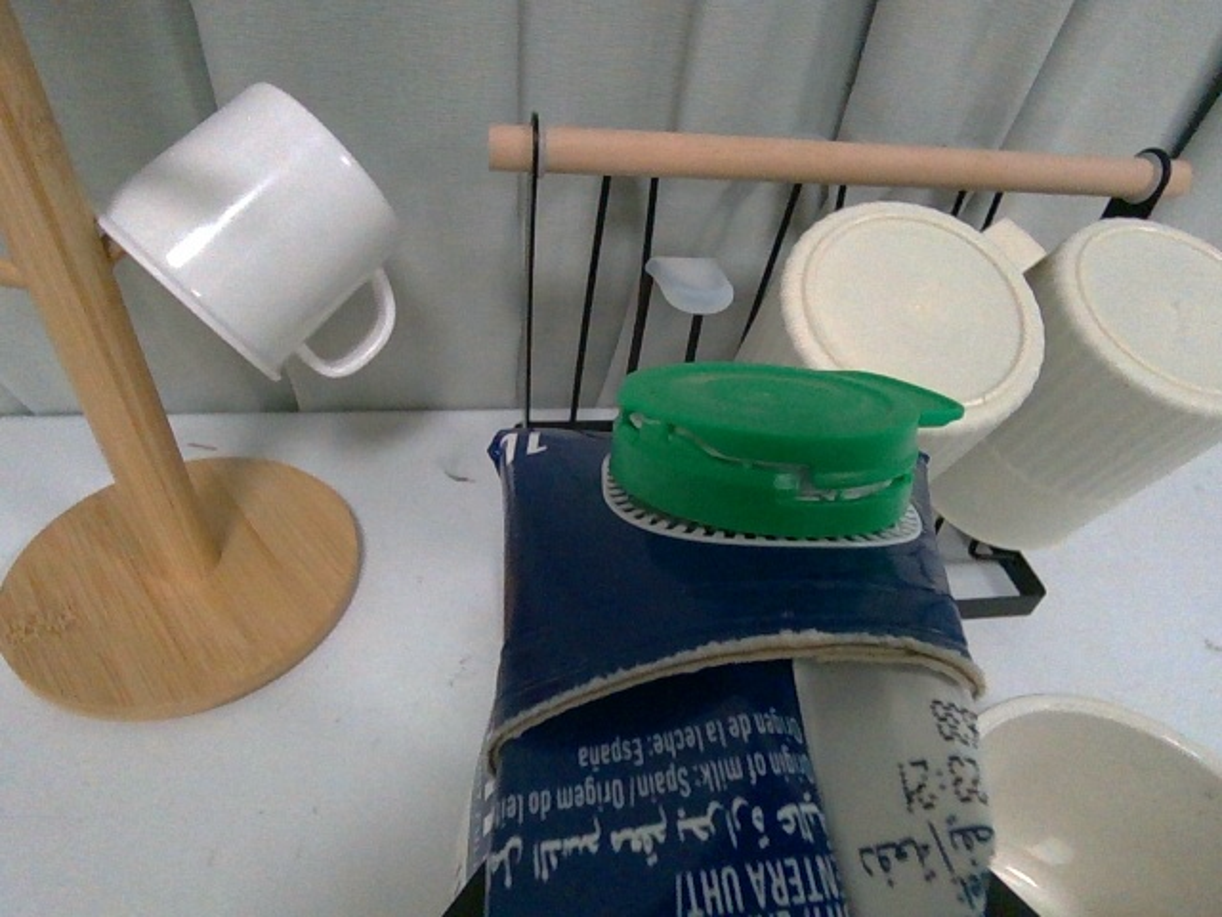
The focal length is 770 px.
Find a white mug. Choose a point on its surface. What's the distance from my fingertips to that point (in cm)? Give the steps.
Where the fingertips would meet: pixel (677, 631), depth: about 10.2 cm
White mug: pixel (260, 230), depth: about 21.6 cm
Ahead = object depth - fingertip depth = 21.6 - 10.2 = 11.4 cm
Right of the fingertips: about -10.9 cm
Down from the fingertips: about -9.0 cm
Total distance = sqrt(ahead^2 + right^2 + down^2) = sqrt(11.4^2 + (-10.9)^2 + (-9.0)^2) = 18.2 cm
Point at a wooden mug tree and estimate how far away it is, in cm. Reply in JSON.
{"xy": [96, 381], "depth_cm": 22.6}
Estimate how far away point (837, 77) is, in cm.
30.7
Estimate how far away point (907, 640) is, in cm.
6.6
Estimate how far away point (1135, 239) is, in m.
0.24
